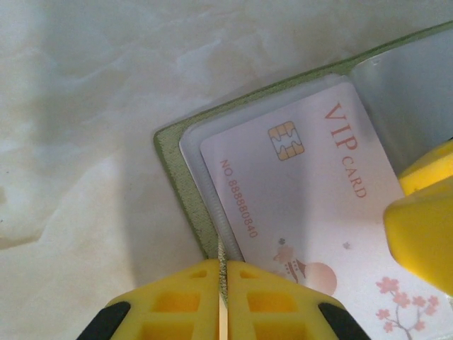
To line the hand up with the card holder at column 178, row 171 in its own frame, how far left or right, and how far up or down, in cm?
Left: 1.6 cm, up: 3.0 cm.
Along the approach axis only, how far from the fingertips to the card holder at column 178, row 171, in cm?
1.7 cm.
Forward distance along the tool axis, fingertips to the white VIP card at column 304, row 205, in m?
0.010 m.
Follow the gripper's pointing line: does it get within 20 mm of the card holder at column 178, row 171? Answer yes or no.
No.
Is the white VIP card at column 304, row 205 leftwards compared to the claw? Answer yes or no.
No.
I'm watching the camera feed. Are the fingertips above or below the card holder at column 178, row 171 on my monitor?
Below.
